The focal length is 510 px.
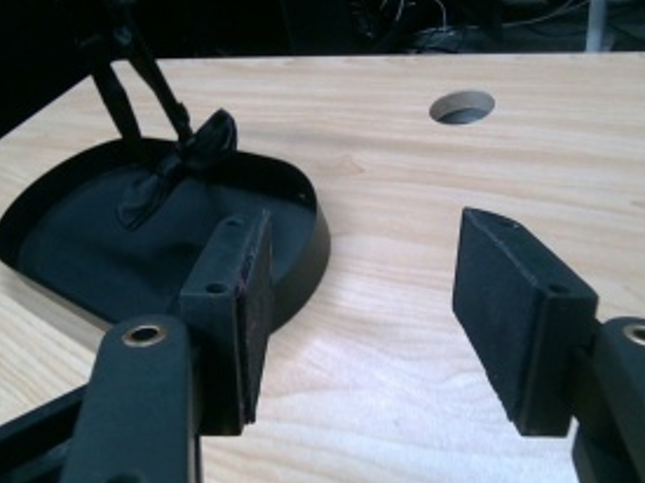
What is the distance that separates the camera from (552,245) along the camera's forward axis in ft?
0.914

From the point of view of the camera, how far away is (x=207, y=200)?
15.67 inches

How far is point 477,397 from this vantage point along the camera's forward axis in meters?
0.230

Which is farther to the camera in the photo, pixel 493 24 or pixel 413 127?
pixel 493 24

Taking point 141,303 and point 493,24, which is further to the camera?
point 493,24

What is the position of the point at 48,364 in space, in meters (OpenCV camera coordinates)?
(-0.172, 0.077, 0.320)

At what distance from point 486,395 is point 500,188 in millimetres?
143

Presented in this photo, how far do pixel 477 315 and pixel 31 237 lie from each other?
43.7cm

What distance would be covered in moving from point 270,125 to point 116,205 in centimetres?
15.1

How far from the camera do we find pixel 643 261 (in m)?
0.256

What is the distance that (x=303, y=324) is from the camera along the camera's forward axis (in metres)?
0.287

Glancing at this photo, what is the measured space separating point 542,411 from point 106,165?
46.6cm

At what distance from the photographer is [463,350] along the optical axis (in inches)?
9.80

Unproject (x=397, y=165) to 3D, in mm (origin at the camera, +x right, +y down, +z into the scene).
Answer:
(54, -55, 368)

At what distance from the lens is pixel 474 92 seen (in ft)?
1.345

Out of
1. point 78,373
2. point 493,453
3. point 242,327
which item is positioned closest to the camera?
point 242,327

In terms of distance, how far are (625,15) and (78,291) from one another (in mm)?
1944

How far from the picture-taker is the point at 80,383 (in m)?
0.302

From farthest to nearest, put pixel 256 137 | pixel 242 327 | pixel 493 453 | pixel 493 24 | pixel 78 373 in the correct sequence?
pixel 493 24 > pixel 256 137 > pixel 78 373 > pixel 493 453 > pixel 242 327

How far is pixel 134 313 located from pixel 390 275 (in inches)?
6.57

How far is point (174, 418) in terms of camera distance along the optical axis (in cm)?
5.5

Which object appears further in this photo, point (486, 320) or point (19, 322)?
point (19, 322)

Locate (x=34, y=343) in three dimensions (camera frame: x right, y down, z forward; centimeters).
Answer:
(-19.1, 6.8, 33.8)
